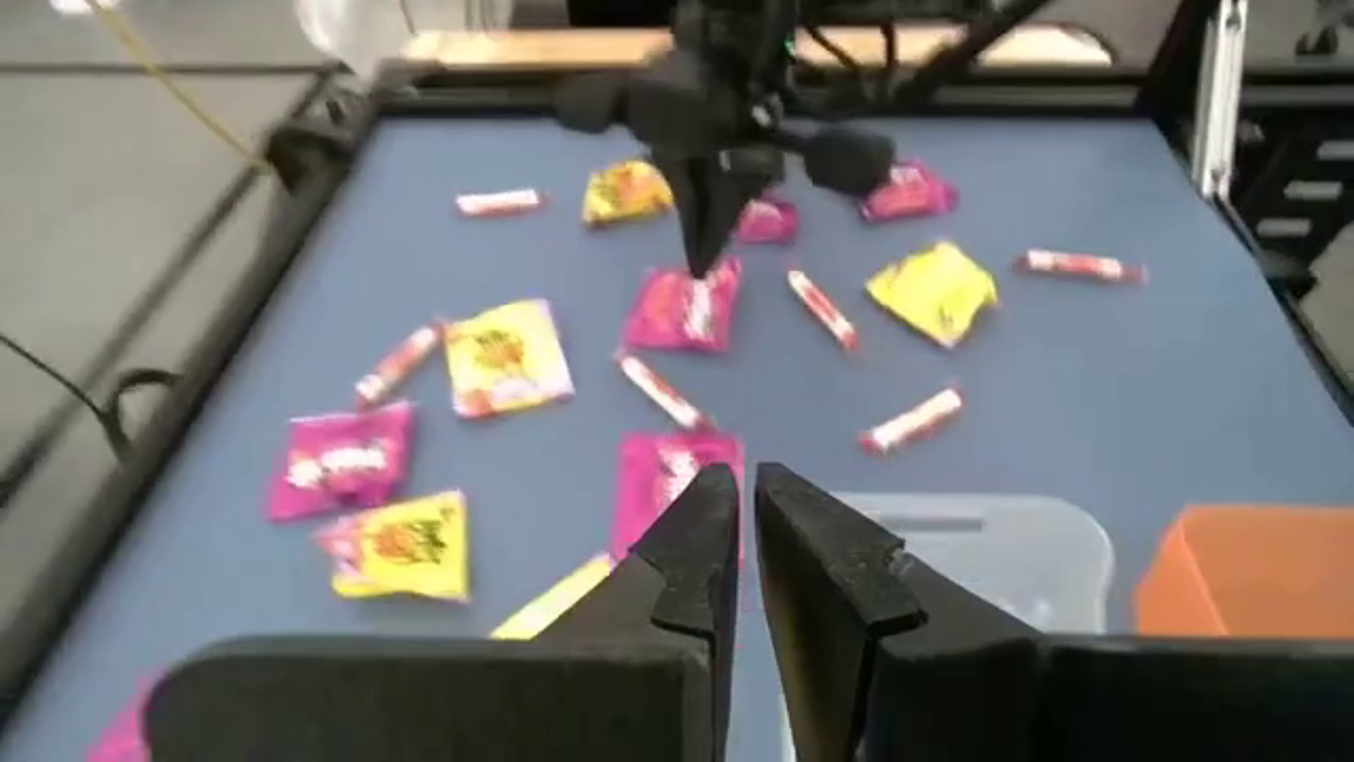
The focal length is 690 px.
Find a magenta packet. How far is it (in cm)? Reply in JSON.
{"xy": [341, 473], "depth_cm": 40.7}
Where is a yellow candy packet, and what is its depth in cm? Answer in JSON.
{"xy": [627, 193], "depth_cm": 56.0}
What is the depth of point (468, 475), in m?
0.413
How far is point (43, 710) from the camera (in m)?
0.338
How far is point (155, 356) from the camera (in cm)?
169.6
